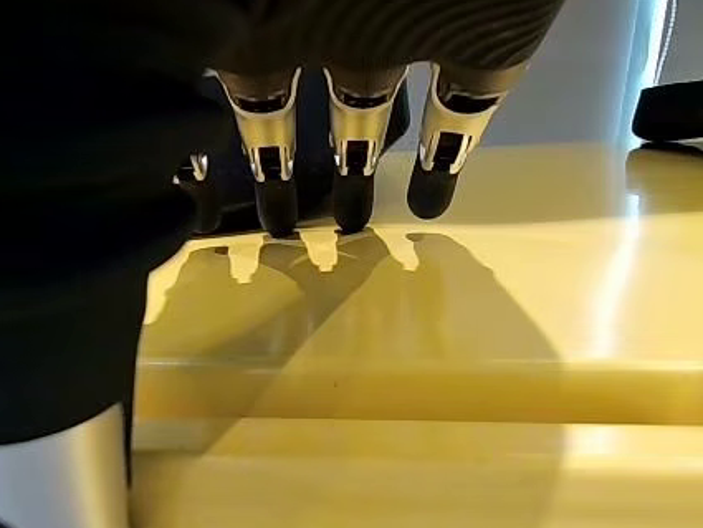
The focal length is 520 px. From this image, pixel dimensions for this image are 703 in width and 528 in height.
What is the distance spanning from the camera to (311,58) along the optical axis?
0.09m

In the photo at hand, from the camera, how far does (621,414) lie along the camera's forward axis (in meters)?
0.09

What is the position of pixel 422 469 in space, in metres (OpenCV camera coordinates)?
(0.011, 0.030, 0.075)

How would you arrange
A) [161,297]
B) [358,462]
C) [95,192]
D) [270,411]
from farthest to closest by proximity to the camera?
[161,297], [270,411], [358,462], [95,192]

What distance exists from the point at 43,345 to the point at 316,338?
6.0cm

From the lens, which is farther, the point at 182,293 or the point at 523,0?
the point at 182,293

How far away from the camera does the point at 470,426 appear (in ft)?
0.26

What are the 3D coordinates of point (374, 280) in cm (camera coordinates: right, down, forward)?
(0.6, 0.5, 14.2)

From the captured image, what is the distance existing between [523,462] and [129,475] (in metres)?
0.06

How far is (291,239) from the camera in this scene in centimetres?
18.8

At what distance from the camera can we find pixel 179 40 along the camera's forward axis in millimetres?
53

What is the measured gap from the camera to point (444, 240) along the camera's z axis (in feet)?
0.59

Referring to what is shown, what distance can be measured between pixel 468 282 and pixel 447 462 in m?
0.07

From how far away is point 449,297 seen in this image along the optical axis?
127 millimetres

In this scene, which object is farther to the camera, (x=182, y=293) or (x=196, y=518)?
(x=182, y=293)

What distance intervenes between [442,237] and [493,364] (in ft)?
0.31

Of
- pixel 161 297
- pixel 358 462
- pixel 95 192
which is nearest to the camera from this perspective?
pixel 95 192

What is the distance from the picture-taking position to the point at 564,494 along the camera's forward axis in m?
0.07

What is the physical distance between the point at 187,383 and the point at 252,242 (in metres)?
0.10

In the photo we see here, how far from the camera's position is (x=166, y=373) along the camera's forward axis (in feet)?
0.33

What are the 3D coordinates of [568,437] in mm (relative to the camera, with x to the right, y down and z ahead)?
(32, 26, 76)

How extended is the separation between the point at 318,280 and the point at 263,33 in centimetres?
7.5

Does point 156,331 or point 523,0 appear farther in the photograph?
point 156,331
